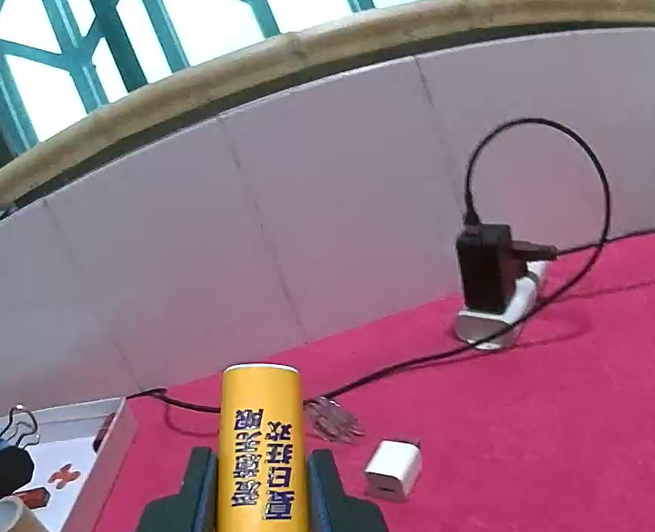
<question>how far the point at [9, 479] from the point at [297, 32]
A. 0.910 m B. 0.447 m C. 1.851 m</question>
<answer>B</answer>
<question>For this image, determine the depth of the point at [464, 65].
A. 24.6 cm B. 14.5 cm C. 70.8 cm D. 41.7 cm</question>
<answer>D</answer>
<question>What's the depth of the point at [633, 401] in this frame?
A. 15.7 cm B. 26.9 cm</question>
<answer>B</answer>
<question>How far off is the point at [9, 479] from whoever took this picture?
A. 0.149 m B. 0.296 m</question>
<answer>A</answer>
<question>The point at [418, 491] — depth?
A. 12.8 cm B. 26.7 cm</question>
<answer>B</answer>
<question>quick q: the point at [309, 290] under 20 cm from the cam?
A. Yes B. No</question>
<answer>B</answer>
